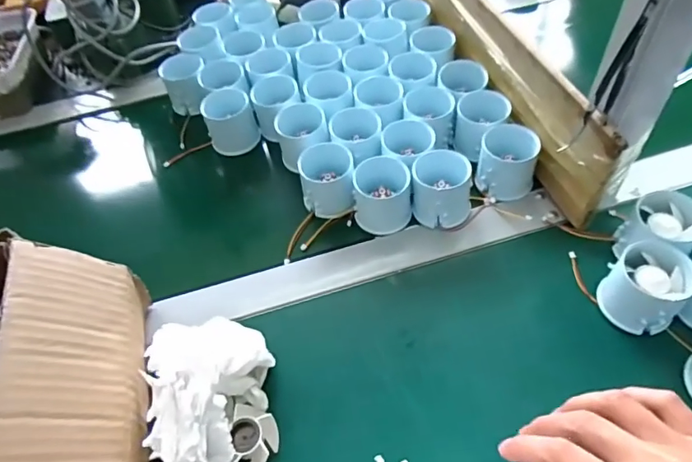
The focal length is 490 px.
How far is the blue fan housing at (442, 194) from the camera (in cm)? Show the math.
Opposite edges: (441, 149), (442, 228)
Real size ≈ 7.2 cm
Size in pixels = √((442 - 441)² + (228 - 149)²) = 79 px
Depth = focal length · real size / size in pixels = 490 · 7.2 / 79 = 44.7 cm
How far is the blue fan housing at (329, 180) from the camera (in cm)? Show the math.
Opposite edges: (325, 142), (325, 218)
Real size ≈ 7.3 cm
Size in pixels = 218 - 142 = 76 px
Depth = focal length · real size / size in pixels = 490 · 7.3 / 76 = 47.1 cm
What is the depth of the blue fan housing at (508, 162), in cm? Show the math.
Opposite edges: (508, 123), (508, 201)
Real size ≈ 7.5 cm
Size in pixels = 201 - 123 = 78 px
Depth = focal length · real size / size in pixels = 490 · 7.5 / 78 = 47.1 cm
